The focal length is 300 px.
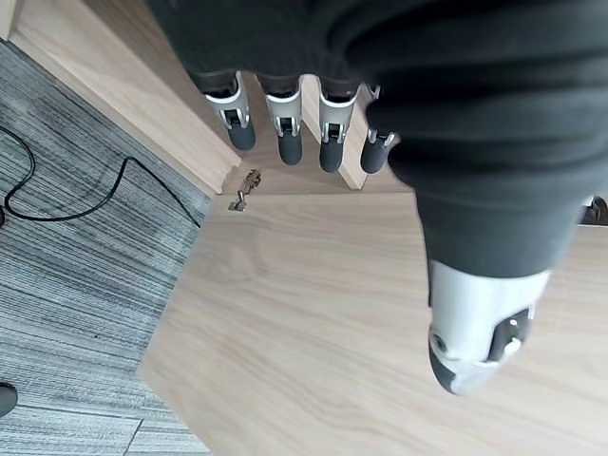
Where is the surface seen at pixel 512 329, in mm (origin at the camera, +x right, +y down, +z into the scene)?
(47, 19, 68)

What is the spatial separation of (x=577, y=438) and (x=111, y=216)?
2.601 ft

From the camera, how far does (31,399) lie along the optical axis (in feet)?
1.82

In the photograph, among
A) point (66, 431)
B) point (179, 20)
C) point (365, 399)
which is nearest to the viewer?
point (179, 20)

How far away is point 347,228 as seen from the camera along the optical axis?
0.46 metres

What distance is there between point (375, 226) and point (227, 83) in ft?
1.13

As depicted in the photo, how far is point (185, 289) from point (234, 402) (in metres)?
0.29

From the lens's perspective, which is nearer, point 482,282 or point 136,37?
point 482,282

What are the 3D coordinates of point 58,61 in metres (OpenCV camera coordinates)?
(-0.423, -0.310, 0.495)

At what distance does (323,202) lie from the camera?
1.680 feet

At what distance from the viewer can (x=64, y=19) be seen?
0.48m

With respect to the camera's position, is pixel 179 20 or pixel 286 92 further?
pixel 286 92

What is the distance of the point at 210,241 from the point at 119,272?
208mm

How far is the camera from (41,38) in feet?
1.55

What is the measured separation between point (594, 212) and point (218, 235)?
2.001 ft

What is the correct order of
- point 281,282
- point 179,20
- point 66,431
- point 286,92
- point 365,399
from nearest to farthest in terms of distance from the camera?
point 179,20 < point 286,92 < point 365,399 < point 281,282 < point 66,431

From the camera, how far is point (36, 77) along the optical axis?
0.51 meters

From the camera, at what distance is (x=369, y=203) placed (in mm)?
457

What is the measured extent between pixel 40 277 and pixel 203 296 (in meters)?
0.29

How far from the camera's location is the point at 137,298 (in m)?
0.69

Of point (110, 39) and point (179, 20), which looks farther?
point (110, 39)

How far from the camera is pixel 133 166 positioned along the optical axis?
25.64 inches

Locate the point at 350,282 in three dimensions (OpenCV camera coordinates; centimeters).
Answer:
(5.9, 5.5, 43.0)
